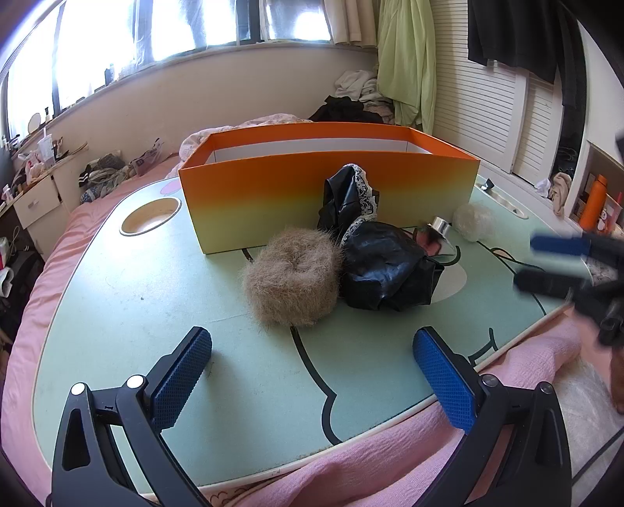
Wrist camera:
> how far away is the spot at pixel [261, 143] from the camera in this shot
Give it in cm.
22.8 centimetres.
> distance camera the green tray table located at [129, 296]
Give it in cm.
13.5 centimetres.
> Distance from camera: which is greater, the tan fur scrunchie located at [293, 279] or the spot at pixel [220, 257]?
The spot at pixel [220, 257].
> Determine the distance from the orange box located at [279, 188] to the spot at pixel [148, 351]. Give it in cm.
12.9 centimetres.
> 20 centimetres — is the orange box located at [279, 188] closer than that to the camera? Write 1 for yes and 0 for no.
1
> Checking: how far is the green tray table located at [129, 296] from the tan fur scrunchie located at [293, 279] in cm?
12.8 centimetres.
